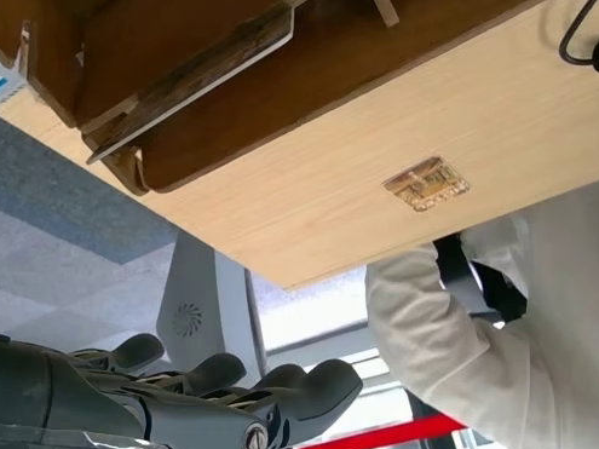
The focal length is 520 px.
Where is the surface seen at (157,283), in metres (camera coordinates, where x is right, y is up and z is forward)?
(-0.652, -0.273, 2.319)

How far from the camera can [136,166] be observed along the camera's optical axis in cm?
19.0

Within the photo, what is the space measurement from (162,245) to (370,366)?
210.5cm

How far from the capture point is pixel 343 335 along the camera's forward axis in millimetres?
3448

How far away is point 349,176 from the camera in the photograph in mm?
466

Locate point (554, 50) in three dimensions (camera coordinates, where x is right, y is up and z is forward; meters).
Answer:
(0.169, 0.117, 0.387)

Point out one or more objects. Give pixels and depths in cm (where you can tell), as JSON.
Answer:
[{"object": "tray", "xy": [211, 147], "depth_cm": 17.7}, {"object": "thin card", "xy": [193, 79]}]

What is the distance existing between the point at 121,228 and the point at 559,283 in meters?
1.485

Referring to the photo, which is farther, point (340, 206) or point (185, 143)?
point (340, 206)

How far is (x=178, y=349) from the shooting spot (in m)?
1.309

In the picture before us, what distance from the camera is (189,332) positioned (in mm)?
1318

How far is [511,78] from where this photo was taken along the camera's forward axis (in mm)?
402

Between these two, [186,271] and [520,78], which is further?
[186,271]

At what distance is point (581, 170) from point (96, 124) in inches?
19.73

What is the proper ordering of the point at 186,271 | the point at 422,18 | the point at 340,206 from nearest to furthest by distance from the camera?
the point at 422,18 < the point at 340,206 < the point at 186,271

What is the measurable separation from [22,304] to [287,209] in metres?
2.269

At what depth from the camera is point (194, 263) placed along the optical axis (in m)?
1.391

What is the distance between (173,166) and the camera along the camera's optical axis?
7.12 inches
